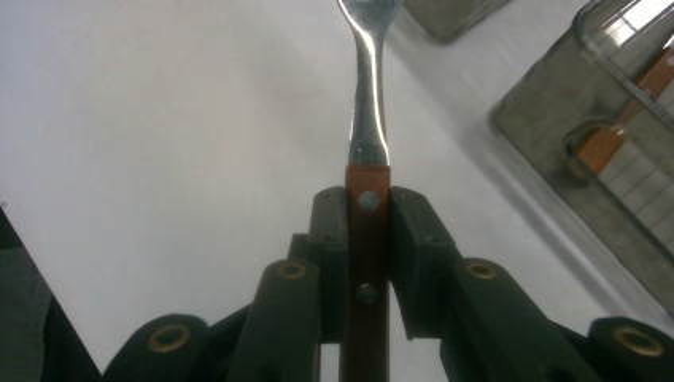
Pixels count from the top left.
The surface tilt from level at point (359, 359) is 2 degrees.
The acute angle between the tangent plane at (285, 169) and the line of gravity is 90 degrees.
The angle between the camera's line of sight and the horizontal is 79 degrees.
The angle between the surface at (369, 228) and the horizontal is 18 degrees.
